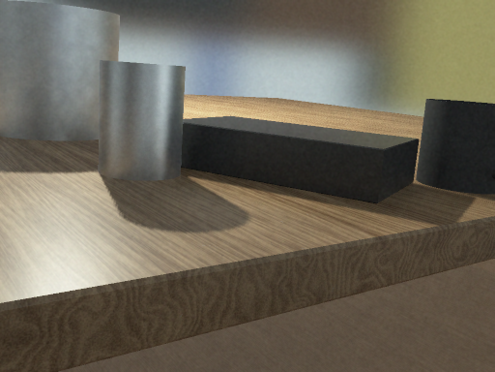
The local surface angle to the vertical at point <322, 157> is 0°.
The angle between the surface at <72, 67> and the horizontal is 88°.
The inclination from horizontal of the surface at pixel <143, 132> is 90°.
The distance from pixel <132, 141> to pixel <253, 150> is 0.088 m.
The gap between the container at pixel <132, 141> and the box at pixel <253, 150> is 0.010 m.
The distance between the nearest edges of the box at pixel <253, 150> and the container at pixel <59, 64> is 0.132 m.
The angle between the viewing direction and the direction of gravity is 78°.
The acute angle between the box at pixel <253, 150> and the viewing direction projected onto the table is 60°.
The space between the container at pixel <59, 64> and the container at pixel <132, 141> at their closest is 0.131 m.
